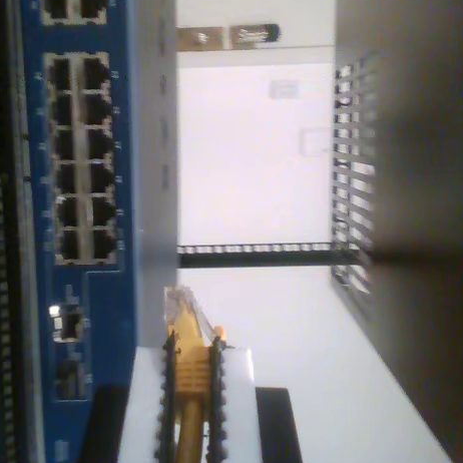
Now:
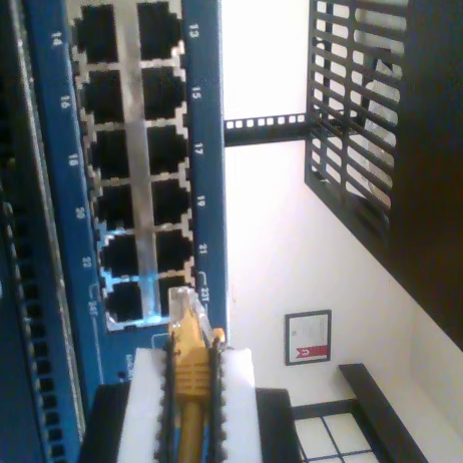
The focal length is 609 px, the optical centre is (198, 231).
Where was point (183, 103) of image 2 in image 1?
[109, 118]
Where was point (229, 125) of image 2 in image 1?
[284, 253]
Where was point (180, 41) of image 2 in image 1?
[108, 81]
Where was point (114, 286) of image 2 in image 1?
[63, 233]
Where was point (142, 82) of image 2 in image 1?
[85, 103]
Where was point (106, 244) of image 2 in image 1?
[59, 203]
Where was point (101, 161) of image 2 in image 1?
[59, 150]
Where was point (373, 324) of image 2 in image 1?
out of view
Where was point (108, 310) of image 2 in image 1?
[58, 250]
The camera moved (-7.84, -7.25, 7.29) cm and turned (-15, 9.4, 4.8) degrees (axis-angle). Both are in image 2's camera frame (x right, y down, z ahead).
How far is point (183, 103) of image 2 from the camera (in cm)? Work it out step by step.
Same point in image 1: (109, 118)
Lens distortion: small
Without the rotation = (109, 118) rotated by (15, -9.4, -4.8) degrees = (-28, -55)
Disparity in x = -28 - 183 = -211 px
Pixels from centre = -28 - 198 = -226 px
Depth = (focal length × move right - pixels from centre × move ahead) / disparity = (609 × (-7.84) - (-226) × 7.29) / (-211) = (-4774.56 - (-1647.54)) / (-211) = -3127.02 / (-211) = 14.8 cm
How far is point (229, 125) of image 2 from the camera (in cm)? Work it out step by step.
Same point in image 1: (284, 253)
Lens distortion: small
Without the rotation = (284, 253) rotated by (15, -9.4, -4.8) degrees = (179, 88)
Disparity in x = 179 - 229 = -50 px
Pixels from centre = 179 - 198 = -19 px
Depth = (focal length × move right - pixels from centre × move ahead) / disparity = (609 × (-7.84) - (-19) × 7.29) / (-50) = (-4774.56 - (-138.51)) / (-50) = -4636.05 / (-50) = 92.7 cm
